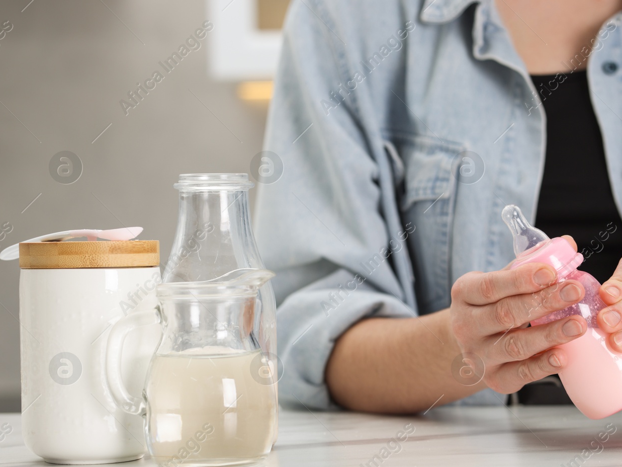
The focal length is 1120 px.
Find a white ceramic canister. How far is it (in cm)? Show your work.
Location: (80, 343)
Edge pixels: (75, 463), (89, 241)
Apparent span = sqrt((89 - 75)^2 + (463 - 241)^2) = 222 px
True span: about 15.6 cm
Depth = focal length * true span / apparent span = 1120 * 15.6 / 222 = 78.7 cm
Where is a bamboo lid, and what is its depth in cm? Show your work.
Location: (89, 253)
Edge pixels: (18, 255), (158, 253)
Apparent span = sqrt((158 - 18)^2 + (255 - 253)^2) = 140 px
True span: about 9.8 cm
Depth = focal length * true span / apparent span = 1120 * 9.8 / 140 = 78.4 cm
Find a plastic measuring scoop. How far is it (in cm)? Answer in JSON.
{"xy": [75, 233], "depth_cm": 79.9}
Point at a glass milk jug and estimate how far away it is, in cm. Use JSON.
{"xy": [202, 374], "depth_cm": 75.3}
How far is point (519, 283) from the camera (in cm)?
78.3
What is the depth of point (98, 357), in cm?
78.6
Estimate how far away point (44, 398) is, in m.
0.79
